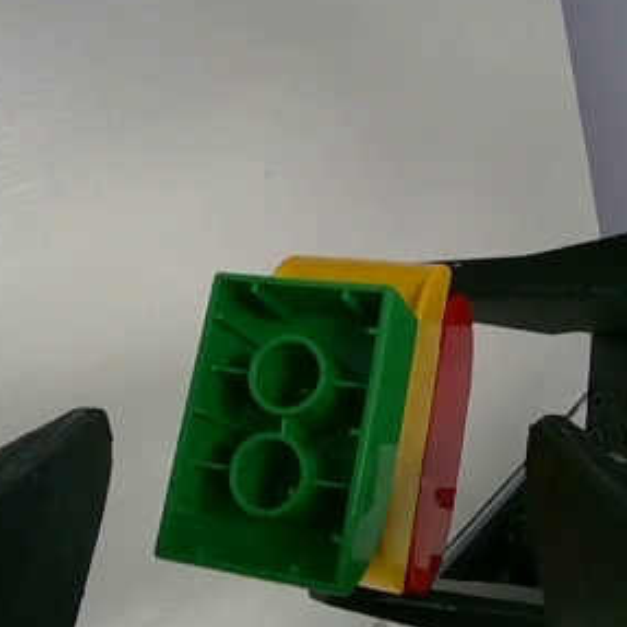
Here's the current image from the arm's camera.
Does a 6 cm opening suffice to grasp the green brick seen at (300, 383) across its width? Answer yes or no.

yes

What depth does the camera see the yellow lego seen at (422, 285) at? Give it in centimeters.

approximately 15.5 cm

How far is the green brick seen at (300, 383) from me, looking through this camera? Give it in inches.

approximately 5.5 in

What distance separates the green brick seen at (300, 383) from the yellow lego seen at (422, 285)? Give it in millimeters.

approximately 31 mm

